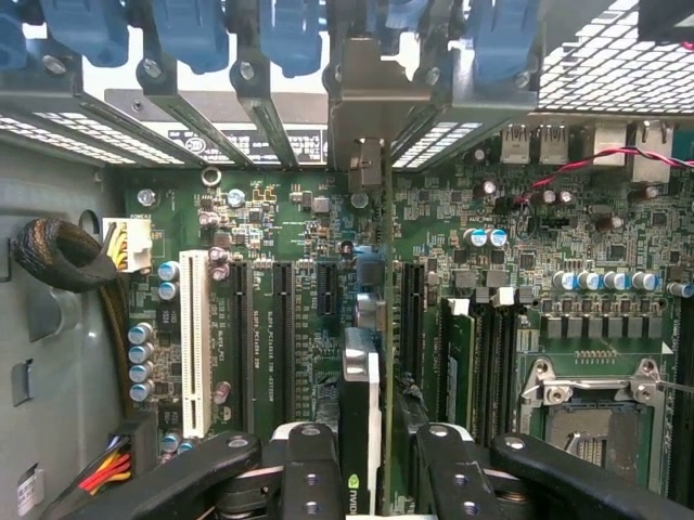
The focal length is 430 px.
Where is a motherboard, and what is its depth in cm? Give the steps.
Location: (536, 302)
Edge pixels: (131, 342), (679, 321)
Apparent size = sqrt((679 - 131)^2 + (342 - 321)^2) = 548 px
Actual size: about 27.1 cm
Depth = focal length * actual size / apparent size = 430 * 27.1 / 548 = 21.3 cm
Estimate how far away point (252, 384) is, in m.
0.21
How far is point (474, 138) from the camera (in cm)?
13.0
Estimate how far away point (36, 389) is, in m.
0.15
